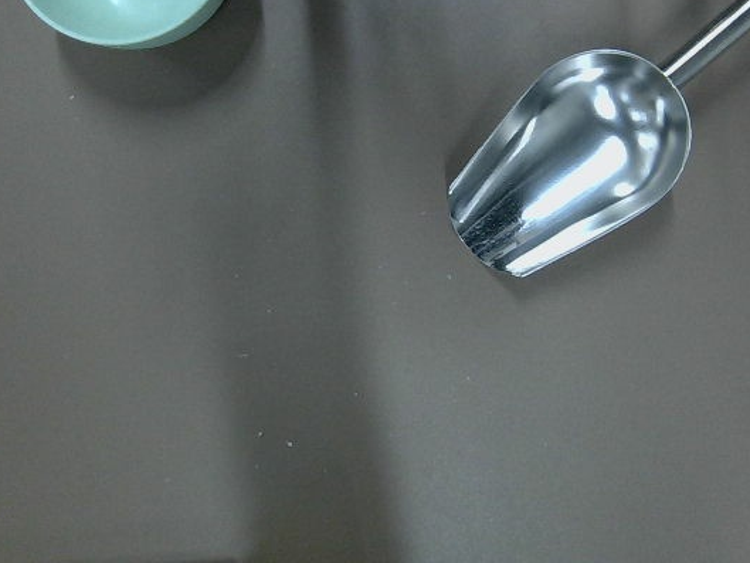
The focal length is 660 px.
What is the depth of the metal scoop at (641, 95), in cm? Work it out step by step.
Real size ≈ 20.5 cm
Endpoints: (479, 258), (736, 1)
Size in the image = √((736 − 479)² + (258 − 1)²) = 363 px
Distance = focal length × real size / size in the image = 660 × 20.5 / 363 = 37.3 cm
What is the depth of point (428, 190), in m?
0.412
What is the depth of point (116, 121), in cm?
42.2
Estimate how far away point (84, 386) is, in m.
0.413
